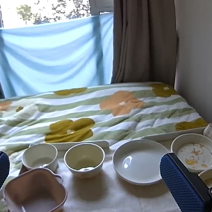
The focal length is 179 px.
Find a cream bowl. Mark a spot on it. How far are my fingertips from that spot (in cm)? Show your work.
Where the fingertips would meet: at (85, 149), depth ≈ 13.1 cm
Cream bowl: at (84, 159), depth ≈ 55.3 cm
Forward = object depth − fingertip depth = 55.3 − 13.1 = 42.2 cm
Right of the fingertips ≈ -0.5 cm
Down from the fingertips ≈ 14.5 cm
Total distance = √(forward² + right² + down²) = √(42.2² + (-0.5)² + 14.5²) = 44.6 cm
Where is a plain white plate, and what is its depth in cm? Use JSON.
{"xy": [139, 165], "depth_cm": 53.1}
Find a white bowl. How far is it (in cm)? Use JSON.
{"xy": [40, 156], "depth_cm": 57.2}
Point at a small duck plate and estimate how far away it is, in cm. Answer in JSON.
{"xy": [195, 150], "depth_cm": 53.6}
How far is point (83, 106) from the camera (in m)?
1.238
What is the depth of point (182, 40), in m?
1.311
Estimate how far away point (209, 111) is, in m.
1.025
